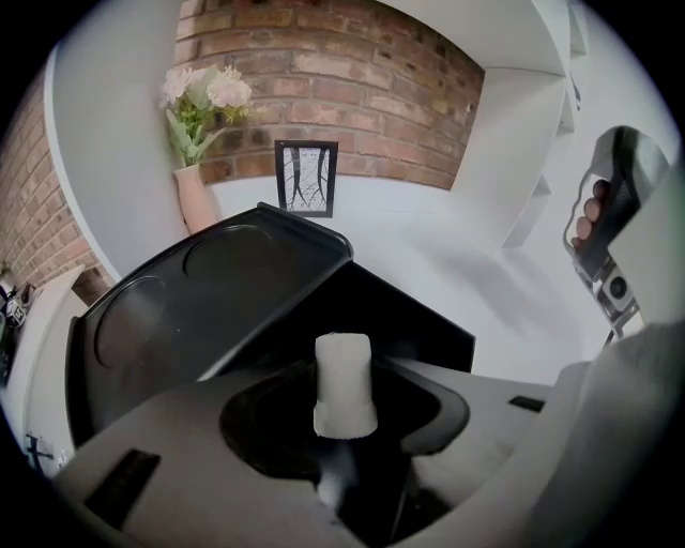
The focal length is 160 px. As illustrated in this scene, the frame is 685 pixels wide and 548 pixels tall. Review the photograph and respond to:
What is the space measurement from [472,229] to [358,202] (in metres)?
0.342

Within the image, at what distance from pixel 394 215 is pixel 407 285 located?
0.771 ft

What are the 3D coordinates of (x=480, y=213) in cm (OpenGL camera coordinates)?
(37.9, 16.7, -35.6)

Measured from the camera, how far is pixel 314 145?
0.788 feet

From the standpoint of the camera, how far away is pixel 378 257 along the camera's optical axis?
283 mm

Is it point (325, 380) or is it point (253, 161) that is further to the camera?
point (253, 161)

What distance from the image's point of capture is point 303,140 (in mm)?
232

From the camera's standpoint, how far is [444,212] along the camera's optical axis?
1.531 feet

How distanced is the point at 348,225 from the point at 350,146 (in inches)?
8.53

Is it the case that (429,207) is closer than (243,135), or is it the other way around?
(243,135)

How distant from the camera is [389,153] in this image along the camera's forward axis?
0.384 metres

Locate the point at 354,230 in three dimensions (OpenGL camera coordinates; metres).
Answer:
(0.023, 0.090, -0.330)

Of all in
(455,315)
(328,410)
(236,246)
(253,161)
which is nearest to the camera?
(328,410)

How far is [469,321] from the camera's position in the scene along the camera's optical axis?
0.202m

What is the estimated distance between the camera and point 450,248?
1.070 feet

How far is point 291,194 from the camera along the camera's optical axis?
29.6 cm

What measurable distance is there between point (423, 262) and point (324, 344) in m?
0.255
